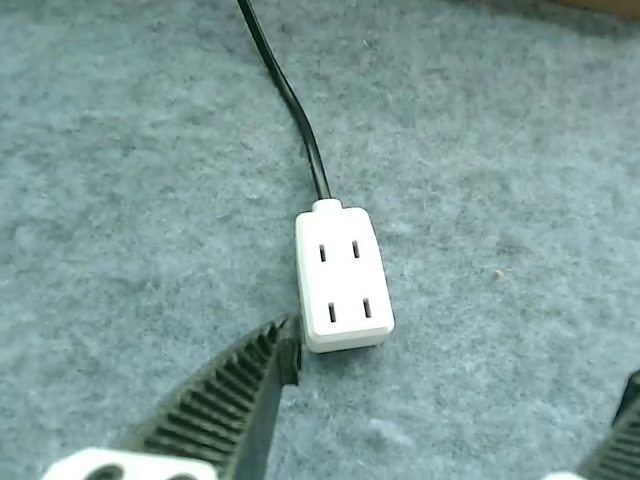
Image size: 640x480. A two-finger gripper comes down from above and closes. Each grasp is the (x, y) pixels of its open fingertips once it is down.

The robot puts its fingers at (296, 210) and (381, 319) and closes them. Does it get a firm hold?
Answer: No

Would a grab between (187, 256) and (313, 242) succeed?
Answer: No

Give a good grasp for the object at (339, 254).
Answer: [[268, 284], [403, 267]]

